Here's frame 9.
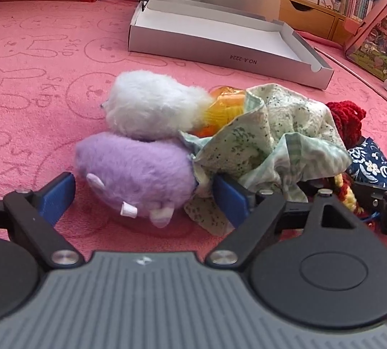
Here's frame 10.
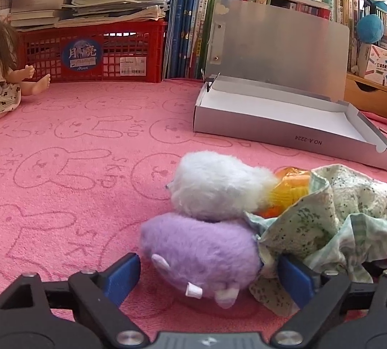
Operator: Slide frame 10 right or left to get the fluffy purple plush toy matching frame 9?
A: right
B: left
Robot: B
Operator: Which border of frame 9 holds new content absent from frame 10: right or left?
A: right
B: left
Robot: A
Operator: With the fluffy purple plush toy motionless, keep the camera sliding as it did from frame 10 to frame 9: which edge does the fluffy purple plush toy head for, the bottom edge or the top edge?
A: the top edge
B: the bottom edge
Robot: A
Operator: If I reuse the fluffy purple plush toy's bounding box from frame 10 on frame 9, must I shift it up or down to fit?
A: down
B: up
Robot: B
